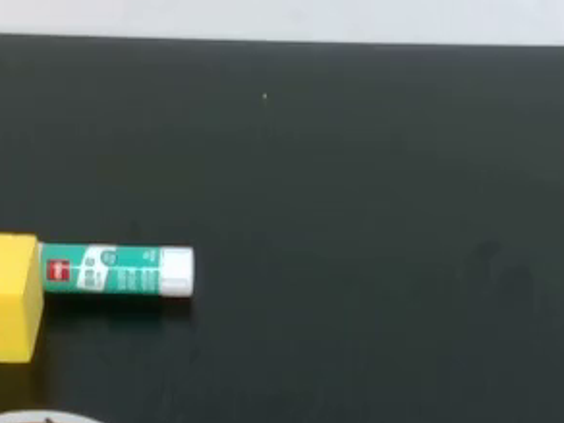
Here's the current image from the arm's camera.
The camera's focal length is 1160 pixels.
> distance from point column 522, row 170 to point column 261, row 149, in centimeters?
Just about 13.0 centimeters.
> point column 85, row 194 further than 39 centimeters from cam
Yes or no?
yes
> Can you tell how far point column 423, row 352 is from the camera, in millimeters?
I'd estimate 469 millimeters.
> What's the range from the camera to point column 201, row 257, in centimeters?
I'd say 51.0 centimeters.
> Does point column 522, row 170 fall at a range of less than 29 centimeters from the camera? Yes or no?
no
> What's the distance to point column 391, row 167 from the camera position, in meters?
Roughly 0.576 meters.
